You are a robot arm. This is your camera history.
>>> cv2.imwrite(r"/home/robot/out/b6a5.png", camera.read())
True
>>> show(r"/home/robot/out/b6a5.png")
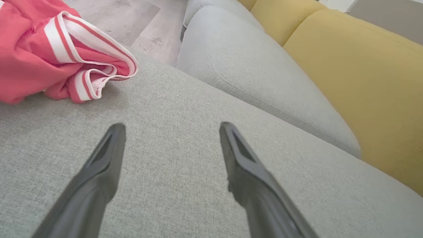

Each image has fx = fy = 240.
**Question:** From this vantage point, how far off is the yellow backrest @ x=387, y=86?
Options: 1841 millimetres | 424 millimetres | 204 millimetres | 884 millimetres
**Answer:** 884 millimetres

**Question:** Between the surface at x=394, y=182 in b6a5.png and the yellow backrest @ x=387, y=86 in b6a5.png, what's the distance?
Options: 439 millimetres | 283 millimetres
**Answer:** 439 millimetres

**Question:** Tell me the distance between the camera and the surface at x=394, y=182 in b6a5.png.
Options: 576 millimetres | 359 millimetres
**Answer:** 576 millimetres

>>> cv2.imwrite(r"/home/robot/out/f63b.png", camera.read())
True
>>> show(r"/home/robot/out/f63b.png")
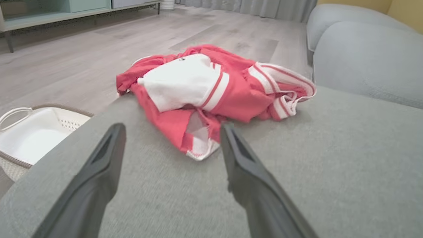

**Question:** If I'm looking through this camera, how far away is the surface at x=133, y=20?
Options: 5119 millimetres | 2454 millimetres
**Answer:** 2454 millimetres

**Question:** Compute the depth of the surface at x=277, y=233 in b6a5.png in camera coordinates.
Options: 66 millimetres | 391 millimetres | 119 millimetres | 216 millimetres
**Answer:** 66 millimetres

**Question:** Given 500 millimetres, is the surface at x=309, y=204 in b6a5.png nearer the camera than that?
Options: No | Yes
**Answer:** Yes

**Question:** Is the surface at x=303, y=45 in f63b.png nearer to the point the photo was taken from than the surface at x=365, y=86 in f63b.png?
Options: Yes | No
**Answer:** No

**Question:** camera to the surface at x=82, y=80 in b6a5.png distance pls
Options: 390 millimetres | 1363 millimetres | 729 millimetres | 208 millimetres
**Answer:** 208 millimetres

